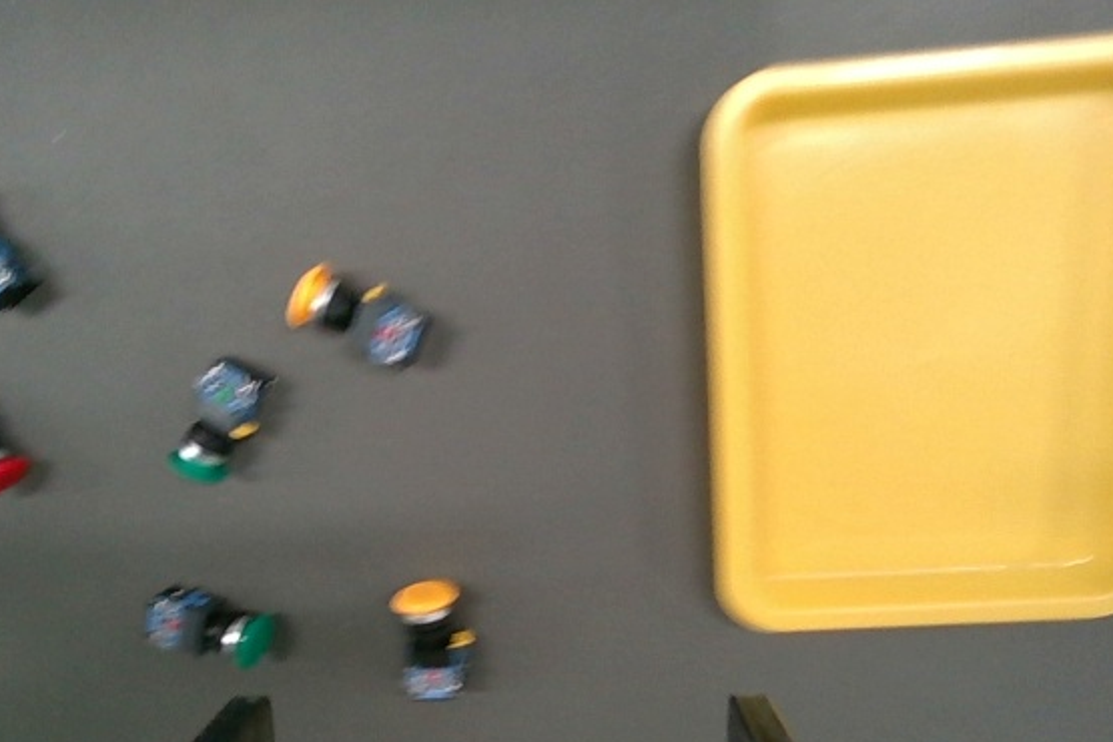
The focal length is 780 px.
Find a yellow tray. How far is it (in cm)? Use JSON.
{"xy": [935, 325], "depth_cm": 46.6}
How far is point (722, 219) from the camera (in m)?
0.43
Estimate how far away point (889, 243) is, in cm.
45.7
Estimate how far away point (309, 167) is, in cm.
48.2
